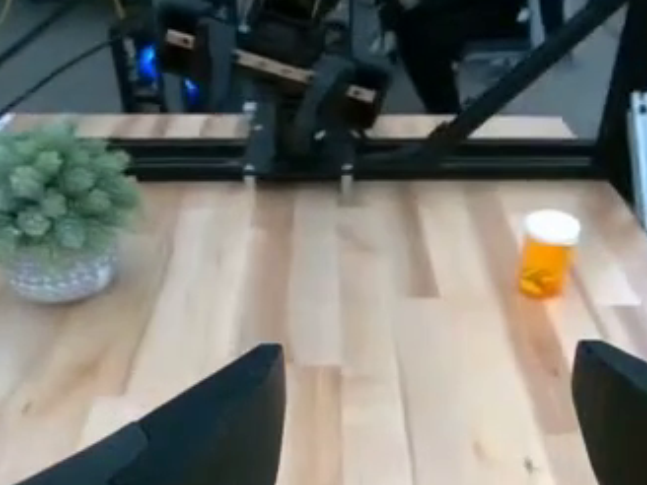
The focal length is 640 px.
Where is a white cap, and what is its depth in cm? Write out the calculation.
Pixel: (555, 227)
Opposite edges: (523, 221), (579, 232)
Size in pixels = sqrt((579 - 523)^2 + (232 - 221)^2) = 57 px
Actual size ≈ 4.7 cm
Depth = focal length * actual size / size in pixels = 640 * 4.7 / 57 = 52.8 cm
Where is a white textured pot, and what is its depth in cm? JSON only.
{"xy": [46, 284], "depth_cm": 50.6}
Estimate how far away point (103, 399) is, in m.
0.456
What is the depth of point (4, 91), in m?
3.170
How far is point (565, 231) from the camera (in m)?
0.540
